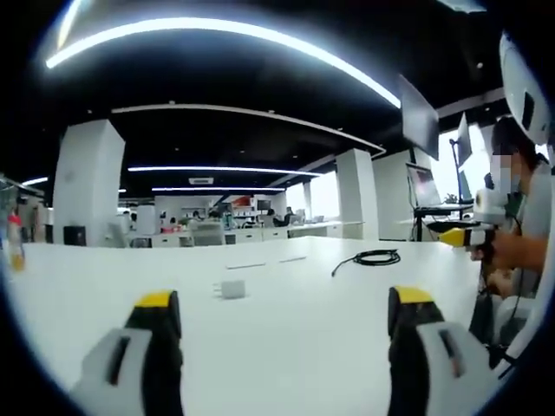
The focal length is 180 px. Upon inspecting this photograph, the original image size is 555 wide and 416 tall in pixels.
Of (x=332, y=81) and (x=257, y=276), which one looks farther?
(x=332, y=81)

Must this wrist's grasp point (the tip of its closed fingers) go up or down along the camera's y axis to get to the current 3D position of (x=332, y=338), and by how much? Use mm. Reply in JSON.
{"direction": "down", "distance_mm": 106}

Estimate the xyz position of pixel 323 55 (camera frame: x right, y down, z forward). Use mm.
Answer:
(454, -1640, 1415)

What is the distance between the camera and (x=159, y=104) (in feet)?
6.435

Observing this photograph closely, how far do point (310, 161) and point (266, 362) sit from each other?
563.9 cm

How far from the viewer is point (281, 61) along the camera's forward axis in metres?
1.797

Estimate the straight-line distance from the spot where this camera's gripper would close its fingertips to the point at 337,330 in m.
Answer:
0.144

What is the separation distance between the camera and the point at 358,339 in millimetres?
158

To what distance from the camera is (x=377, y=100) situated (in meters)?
2.571

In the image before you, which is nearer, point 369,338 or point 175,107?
point 369,338

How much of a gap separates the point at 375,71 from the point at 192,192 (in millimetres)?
5901

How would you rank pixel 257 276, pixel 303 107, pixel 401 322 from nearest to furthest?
pixel 401 322 < pixel 257 276 < pixel 303 107

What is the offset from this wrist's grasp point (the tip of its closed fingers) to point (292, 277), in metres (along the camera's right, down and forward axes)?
(0.030, 0.125, 0.308)

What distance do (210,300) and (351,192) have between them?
4.634 meters

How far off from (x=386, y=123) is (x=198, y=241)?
14.018 ft

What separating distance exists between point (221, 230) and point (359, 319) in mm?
2067

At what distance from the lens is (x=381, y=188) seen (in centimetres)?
487.8

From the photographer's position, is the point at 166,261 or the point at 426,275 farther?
the point at 166,261

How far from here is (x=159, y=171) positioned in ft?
14.633

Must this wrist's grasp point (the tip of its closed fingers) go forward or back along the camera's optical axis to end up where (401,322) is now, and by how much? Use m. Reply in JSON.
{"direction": "back", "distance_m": 0.064}

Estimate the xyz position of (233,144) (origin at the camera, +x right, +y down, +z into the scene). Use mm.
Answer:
(-1115, -1471, 3978)

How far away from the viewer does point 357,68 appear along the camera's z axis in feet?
5.183

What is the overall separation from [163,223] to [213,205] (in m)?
1.841

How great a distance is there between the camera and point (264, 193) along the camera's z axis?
21.372 feet

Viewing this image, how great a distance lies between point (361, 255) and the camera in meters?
0.554

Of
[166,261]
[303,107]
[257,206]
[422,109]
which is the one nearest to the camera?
[166,261]

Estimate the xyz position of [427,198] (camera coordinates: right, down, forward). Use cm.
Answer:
(77.4, -5.0, 73.8)
